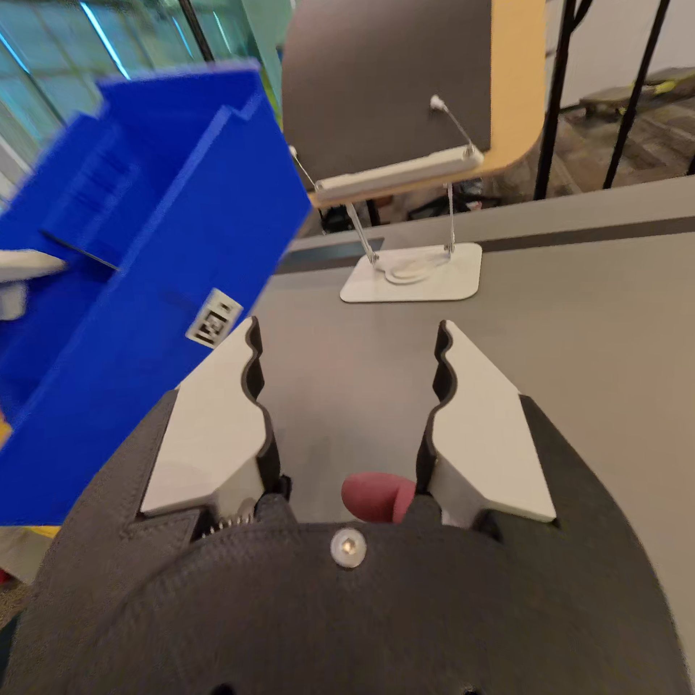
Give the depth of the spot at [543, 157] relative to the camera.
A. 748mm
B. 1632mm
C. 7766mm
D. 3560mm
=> B.
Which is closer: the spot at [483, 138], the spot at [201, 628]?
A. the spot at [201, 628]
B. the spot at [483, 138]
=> A.
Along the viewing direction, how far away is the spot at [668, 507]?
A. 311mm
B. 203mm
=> B.
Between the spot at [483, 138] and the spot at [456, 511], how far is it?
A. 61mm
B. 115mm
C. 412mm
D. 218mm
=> C.
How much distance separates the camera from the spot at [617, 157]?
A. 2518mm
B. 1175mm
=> B.
